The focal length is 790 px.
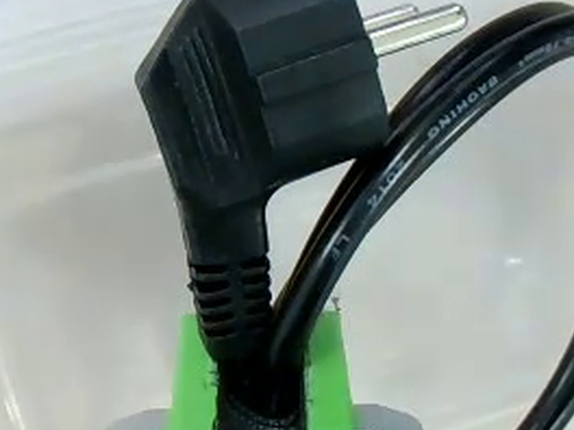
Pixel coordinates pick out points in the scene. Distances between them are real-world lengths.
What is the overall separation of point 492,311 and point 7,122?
0.176 meters

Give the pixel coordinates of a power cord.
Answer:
(442, 124)

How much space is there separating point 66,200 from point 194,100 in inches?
5.20

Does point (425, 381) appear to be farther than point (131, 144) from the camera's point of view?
Yes

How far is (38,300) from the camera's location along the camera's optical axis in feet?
0.789

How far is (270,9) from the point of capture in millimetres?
109

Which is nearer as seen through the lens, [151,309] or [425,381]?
[151,309]

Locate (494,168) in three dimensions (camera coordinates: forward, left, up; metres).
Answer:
(0.264, -0.071, 0.016)

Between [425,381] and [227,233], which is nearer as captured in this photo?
[227,233]

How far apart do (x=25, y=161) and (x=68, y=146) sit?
0.014 metres

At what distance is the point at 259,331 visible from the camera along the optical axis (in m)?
0.136

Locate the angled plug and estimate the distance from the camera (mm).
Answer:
(279, 61), 111 mm

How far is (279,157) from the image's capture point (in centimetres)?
11.6

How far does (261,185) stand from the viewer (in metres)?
0.120

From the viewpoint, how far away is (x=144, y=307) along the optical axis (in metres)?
0.248

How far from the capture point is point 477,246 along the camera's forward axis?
268 millimetres

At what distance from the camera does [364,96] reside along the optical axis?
0.381 ft

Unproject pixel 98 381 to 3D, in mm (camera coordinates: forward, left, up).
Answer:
(249, 61, -54)

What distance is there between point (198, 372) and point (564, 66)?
0.611ft
